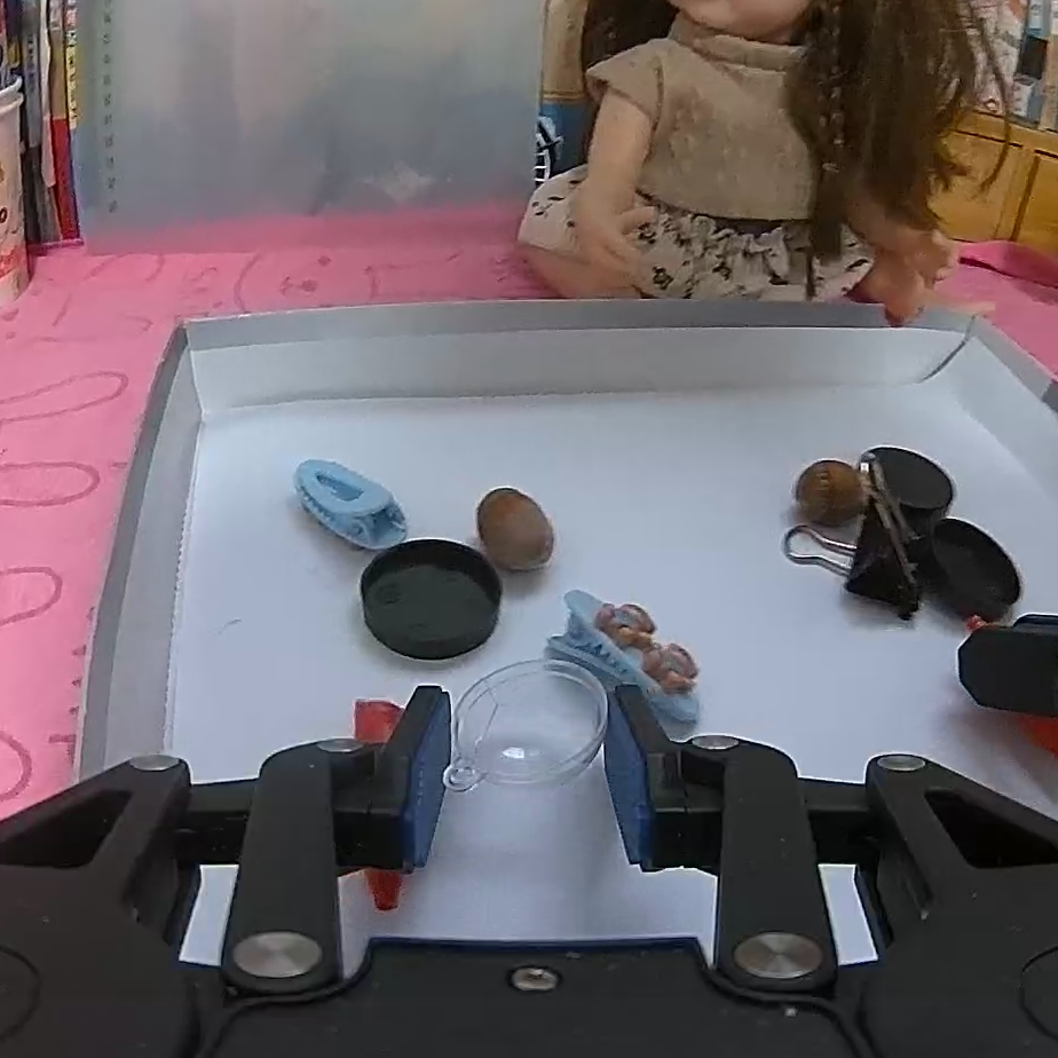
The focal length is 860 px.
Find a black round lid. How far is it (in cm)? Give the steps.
Pixel: (425, 592)
Endpoints: (362, 599), (500, 599)
Size in pixels = 500 - 362 = 138 px
True size ~ 3.3 cm
Distance = focal length * true size / size in pixels = 860 * 3.3 / 138 = 20.6 cm
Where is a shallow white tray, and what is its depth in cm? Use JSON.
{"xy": [661, 427], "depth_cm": 27.4}
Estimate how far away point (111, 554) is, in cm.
15.9
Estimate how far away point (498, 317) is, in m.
0.27
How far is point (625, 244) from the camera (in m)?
0.32
